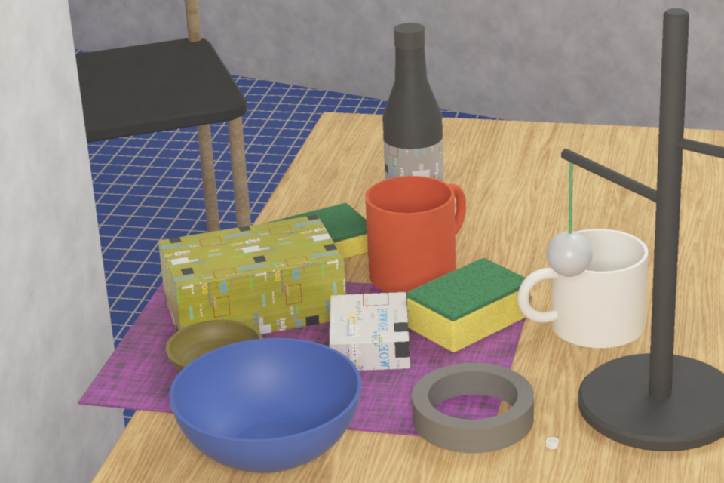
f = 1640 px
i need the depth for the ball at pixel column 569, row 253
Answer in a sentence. The ball at pixel column 569, row 253 sits about 1.41 m away.
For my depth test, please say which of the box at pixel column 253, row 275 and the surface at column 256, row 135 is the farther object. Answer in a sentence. The surface at column 256, row 135 is farther.
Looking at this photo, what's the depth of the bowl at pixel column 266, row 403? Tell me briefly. Depth: 1.42 m.
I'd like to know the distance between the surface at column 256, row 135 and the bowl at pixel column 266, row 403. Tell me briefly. Roughly 2.79 m.
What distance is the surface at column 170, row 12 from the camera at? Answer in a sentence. Its depth is about 4.57 m.
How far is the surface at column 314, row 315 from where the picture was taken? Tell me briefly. Roughly 1.55 m from the viewpoint.
